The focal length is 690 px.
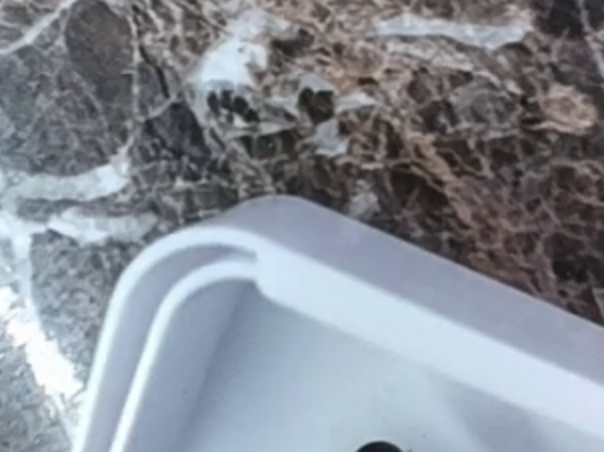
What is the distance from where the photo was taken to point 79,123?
0.11 metres

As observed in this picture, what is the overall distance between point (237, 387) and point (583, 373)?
0.193 feet

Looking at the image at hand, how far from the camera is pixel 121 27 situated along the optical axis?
0.350ft

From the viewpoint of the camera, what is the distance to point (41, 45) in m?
0.11

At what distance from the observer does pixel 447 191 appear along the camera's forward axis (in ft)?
0.34

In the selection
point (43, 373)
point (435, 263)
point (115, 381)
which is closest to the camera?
point (115, 381)

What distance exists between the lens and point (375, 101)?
103mm

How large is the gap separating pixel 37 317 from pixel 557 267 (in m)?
0.09

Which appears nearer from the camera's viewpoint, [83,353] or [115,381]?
[115,381]

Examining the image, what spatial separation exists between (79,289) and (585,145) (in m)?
0.09

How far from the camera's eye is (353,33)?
0.10 m

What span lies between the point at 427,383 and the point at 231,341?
0.03 meters

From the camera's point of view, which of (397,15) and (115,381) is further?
(397,15)

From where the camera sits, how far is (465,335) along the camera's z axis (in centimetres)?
6.5

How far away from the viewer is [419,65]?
0.10 metres

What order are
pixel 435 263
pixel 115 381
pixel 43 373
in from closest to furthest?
pixel 115 381
pixel 435 263
pixel 43 373

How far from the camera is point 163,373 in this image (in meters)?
0.07

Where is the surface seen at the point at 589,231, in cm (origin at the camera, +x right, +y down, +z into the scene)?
(4.5, 0.1, 10.2)

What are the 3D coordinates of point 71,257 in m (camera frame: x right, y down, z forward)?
(-0.040, 0.005, 0.113)

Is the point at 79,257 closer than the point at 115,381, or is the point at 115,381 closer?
the point at 115,381

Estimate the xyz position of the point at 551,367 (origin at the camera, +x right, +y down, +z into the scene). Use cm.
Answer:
(2.5, 1.4, 6.5)

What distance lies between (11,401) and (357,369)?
6.6 cm

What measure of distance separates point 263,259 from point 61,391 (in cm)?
7.0
